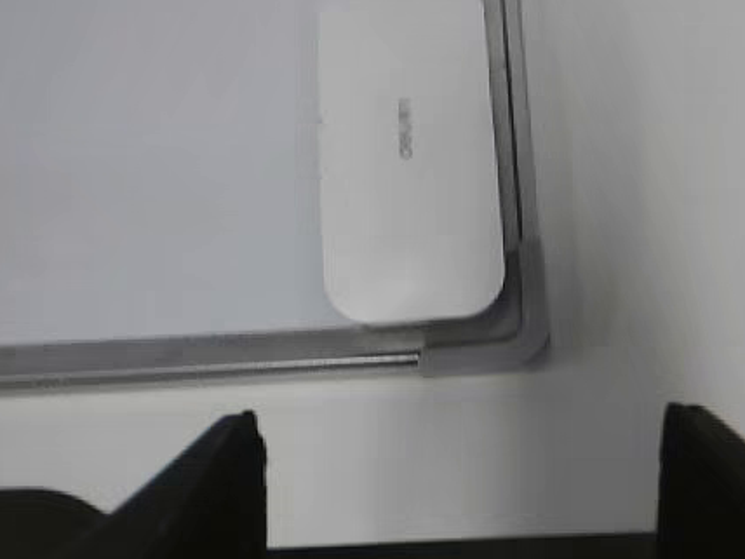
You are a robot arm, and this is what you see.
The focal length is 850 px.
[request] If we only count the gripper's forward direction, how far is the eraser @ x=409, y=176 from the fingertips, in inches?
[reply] 8.1
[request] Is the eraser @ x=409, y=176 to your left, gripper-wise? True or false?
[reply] True
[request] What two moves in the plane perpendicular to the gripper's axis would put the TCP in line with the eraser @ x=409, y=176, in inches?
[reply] left: 0.5, down: 0.8
